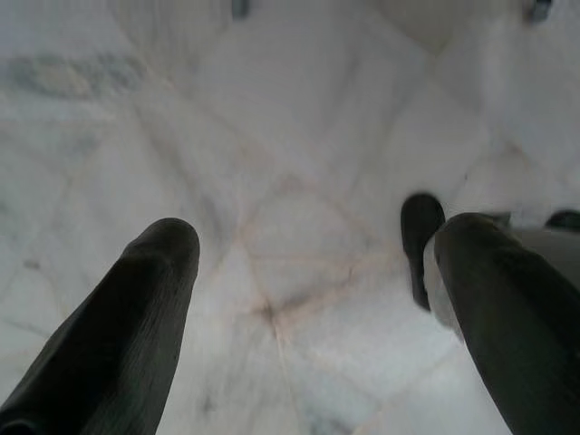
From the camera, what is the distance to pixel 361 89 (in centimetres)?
57.6

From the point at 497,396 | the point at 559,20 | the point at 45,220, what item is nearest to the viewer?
the point at 497,396

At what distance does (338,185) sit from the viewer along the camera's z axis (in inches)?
23.25

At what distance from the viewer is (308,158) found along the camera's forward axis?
0.592m

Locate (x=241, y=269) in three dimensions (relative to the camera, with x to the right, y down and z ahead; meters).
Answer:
(-0.085, 0.088, 0.616)

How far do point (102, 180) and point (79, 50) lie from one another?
223 mm

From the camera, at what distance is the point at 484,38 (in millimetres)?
556

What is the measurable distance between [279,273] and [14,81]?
0.570 m

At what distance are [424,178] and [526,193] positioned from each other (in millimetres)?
158

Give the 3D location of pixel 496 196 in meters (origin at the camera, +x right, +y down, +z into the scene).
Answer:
(0.315, -0.031, 0.569)

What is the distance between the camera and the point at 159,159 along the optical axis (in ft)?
2.007

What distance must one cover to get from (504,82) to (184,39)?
1.661 ft

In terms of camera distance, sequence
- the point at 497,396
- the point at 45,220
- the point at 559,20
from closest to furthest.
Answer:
the point at 497,396, the point at 559,20, the point at 45,220

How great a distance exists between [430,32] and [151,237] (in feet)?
1.991

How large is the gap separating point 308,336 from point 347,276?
120mm

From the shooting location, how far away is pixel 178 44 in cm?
59.7

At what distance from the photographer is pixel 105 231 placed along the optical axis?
2.076 feet

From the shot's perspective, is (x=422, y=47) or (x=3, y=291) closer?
(x=422, y=47)

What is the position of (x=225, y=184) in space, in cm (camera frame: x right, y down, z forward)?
(-11.1, -5.3, 60.6)

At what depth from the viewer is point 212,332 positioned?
2.067 ft

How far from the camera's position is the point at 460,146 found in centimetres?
56.9

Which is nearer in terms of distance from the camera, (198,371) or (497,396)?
(497,396)

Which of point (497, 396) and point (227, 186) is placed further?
point (227, 186)
